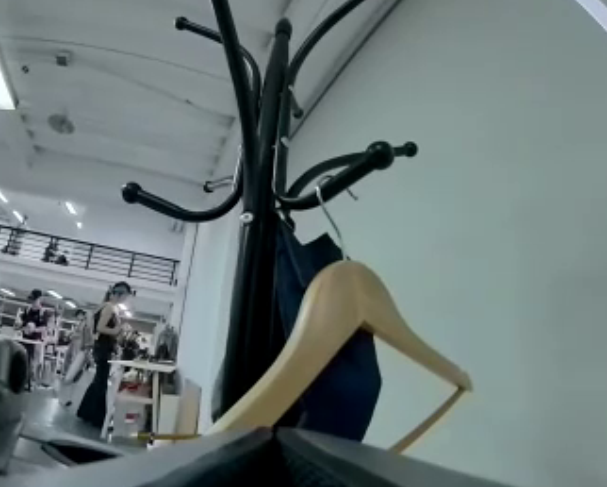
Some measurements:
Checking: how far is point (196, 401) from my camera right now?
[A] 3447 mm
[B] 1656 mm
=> [B] 1656 mm
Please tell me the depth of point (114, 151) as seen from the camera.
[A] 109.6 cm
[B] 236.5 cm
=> [B] 236.5 cm
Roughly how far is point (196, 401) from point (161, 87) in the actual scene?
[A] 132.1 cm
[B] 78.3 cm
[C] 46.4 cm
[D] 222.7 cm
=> [D] 222.7 cm
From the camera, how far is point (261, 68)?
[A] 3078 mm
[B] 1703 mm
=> [B] 1703 mm
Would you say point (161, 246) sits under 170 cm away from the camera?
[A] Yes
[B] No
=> [B] No
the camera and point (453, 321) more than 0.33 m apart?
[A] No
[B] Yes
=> [B] Yes
